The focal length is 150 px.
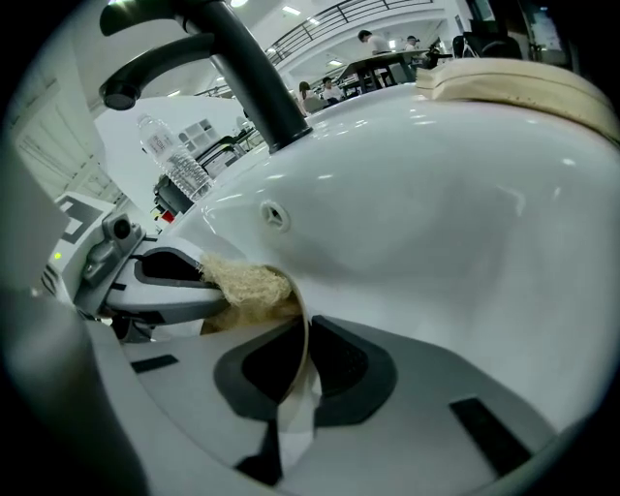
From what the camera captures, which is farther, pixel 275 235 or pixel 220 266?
pixel 275 235

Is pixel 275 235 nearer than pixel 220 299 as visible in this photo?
No

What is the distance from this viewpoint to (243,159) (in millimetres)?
196

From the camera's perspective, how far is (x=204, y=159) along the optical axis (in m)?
0.81

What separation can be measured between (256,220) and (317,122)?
106mm

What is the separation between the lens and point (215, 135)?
288.0 centimetres

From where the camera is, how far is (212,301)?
0.317ft

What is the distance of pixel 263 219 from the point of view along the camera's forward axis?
4.90 inches

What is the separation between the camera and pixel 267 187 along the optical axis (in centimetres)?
10.4

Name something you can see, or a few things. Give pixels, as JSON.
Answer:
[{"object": "bowl", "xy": [306, 351]}]

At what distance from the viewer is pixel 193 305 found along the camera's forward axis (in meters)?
0.09

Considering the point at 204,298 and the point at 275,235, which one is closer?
the point at 204,298

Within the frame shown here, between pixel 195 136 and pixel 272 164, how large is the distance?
14.418 ft

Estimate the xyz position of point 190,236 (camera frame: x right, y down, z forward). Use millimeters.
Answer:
(-213, -12, 217)

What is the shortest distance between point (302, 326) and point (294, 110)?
0.561ft

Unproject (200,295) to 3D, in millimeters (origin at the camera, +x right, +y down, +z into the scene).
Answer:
(-85, 40, 93)

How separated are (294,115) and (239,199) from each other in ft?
0.30

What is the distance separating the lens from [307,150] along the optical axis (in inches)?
3.41
